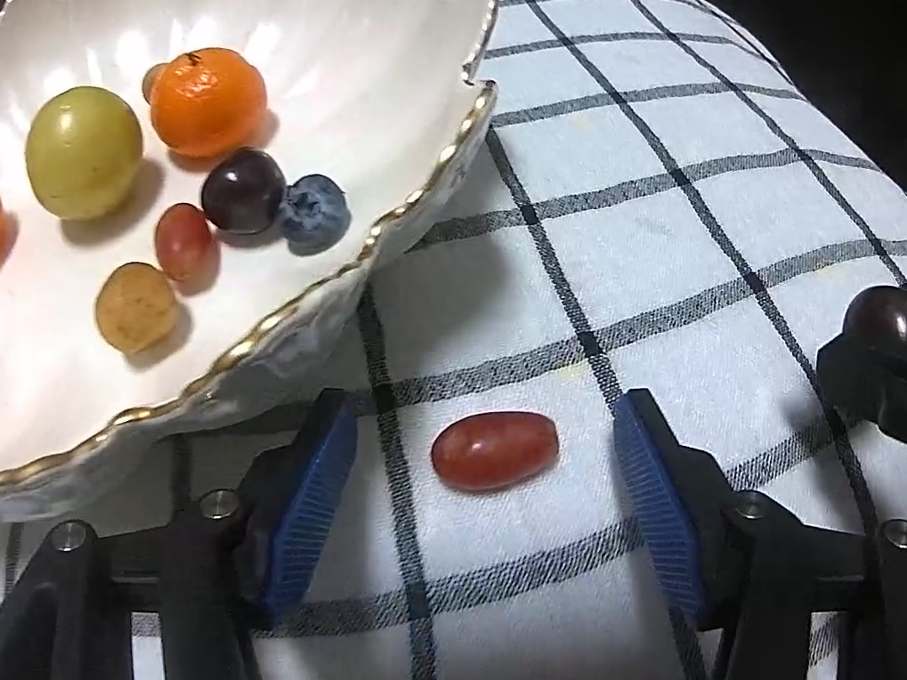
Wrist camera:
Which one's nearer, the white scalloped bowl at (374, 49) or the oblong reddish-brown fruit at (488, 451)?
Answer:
the oblong reddish-brown fruit
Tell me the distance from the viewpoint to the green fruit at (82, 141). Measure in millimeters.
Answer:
139 millimeters
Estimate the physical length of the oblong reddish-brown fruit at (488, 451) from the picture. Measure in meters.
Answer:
0.029 meters
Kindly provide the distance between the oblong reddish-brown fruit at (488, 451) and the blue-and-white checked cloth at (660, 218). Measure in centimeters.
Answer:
10.3 centimeters
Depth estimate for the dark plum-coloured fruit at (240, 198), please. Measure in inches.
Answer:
6.0 inches
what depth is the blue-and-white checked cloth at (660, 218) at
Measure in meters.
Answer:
0.179 meters
